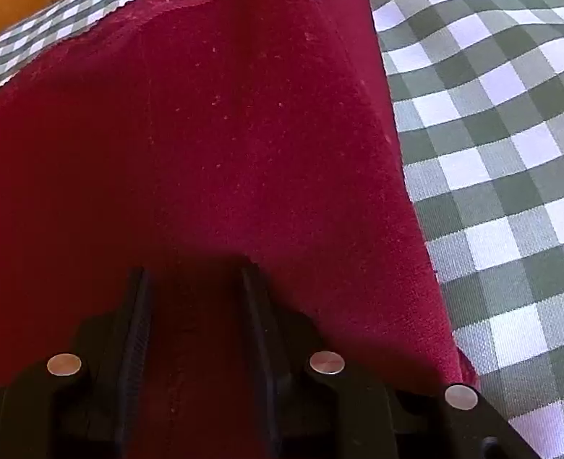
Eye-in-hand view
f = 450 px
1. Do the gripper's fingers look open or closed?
Open, with a gap between them
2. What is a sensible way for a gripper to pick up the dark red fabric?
Pinch an edge and lift gently
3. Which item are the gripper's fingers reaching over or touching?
The dark red cloth
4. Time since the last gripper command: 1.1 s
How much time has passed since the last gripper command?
It has been 1.1 s since the last gripper command.
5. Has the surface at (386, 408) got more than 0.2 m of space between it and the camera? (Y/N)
N
